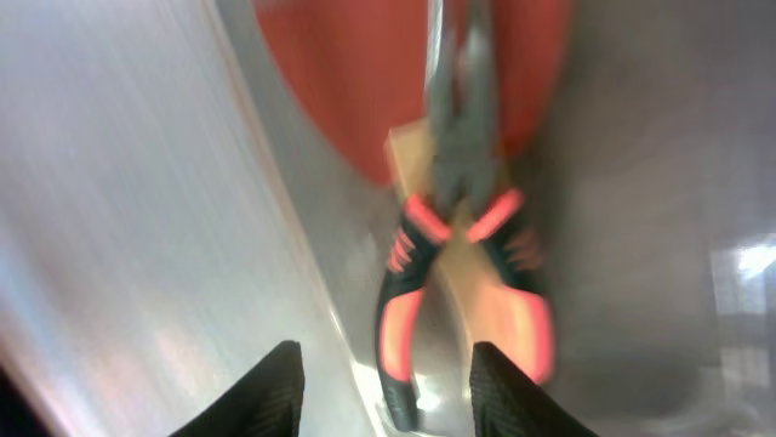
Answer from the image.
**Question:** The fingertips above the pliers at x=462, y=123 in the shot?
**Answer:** no

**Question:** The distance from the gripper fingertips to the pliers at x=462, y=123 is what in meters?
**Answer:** 0.070 metres

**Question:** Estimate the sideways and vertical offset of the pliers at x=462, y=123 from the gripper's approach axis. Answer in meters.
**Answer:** right 0.023 metres; up 0.048 metres

